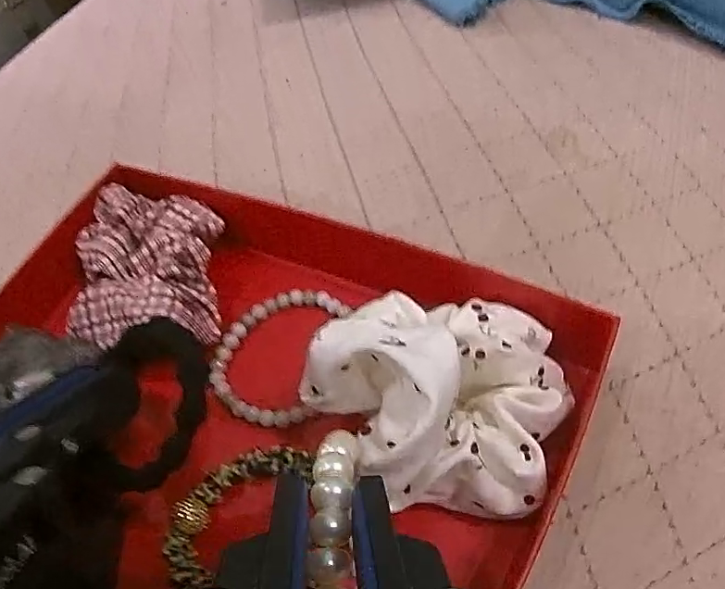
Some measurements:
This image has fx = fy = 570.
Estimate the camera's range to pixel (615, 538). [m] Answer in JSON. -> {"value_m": 0.163}
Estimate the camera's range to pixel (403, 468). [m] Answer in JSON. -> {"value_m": 0.149}
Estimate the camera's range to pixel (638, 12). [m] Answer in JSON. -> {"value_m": 0.357}
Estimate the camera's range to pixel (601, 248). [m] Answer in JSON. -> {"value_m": 0.233}
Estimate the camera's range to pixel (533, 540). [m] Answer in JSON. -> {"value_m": 0.140}
